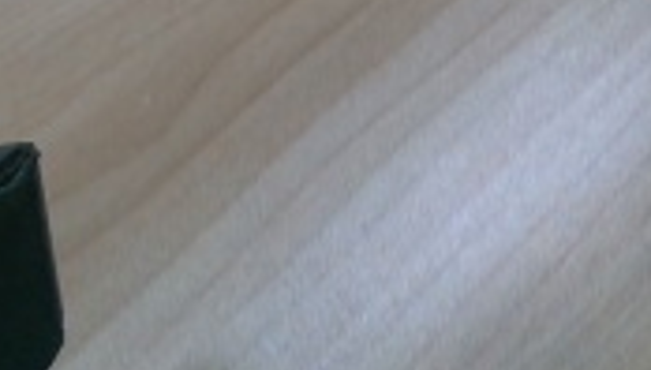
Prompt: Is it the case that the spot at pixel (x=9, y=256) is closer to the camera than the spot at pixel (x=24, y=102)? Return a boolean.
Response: True

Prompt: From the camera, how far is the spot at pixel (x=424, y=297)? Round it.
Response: Estimated at 13 centimeters.

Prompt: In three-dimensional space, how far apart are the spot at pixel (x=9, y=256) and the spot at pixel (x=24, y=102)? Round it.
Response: The distance is about 8 centimeters.

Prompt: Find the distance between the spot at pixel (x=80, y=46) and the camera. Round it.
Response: The spot at pixel (x=80, y=46) sits about 16 centimeters away.

